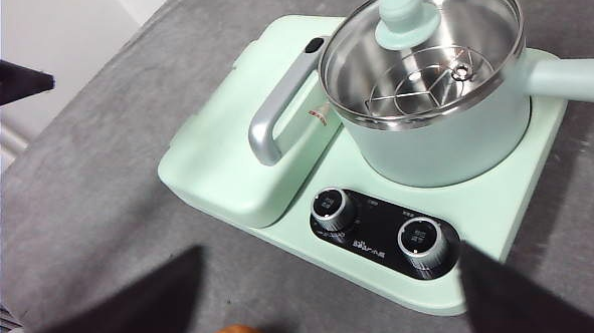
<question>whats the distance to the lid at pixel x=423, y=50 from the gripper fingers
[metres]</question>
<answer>0.244 meters.</answer>
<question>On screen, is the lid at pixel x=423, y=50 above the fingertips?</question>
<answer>Yes.</answer>
